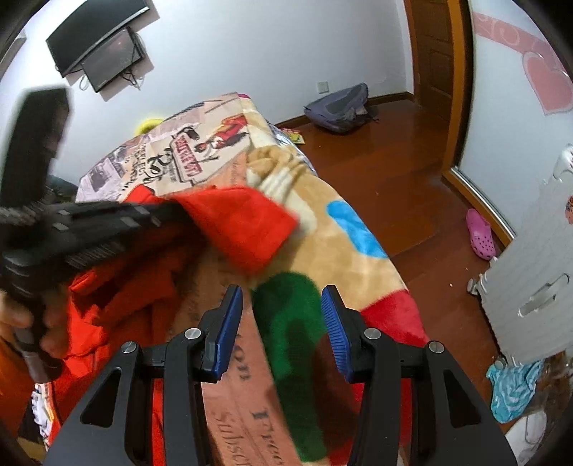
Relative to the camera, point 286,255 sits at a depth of 21.8 cm.
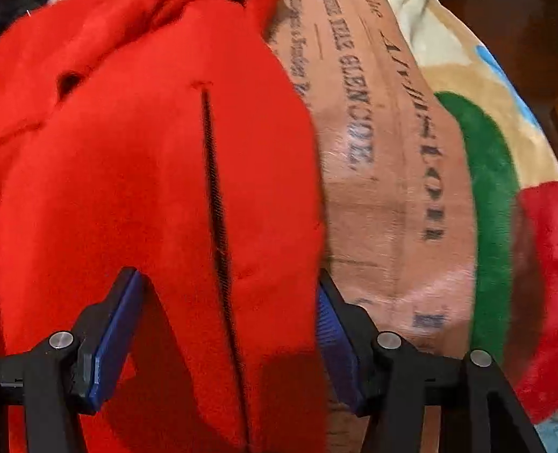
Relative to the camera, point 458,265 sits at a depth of 10.9 cm.
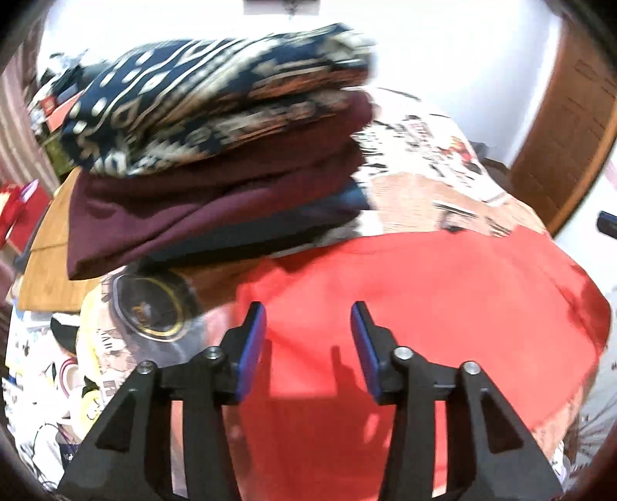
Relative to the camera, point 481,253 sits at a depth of 24.2 cm.
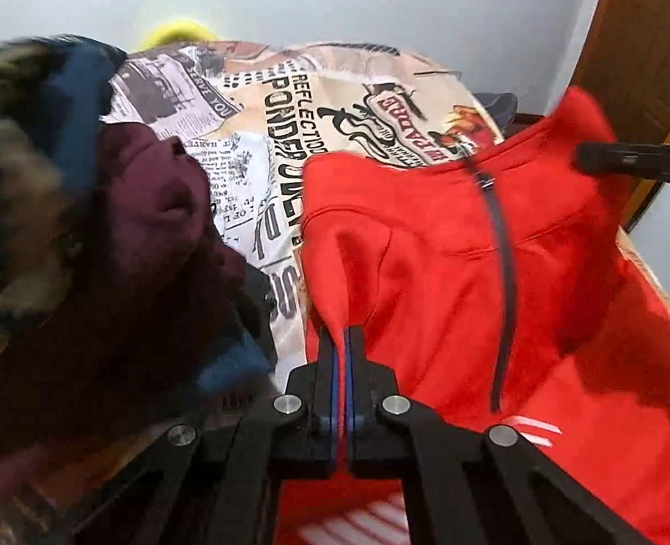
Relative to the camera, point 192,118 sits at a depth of 38.7 cm.
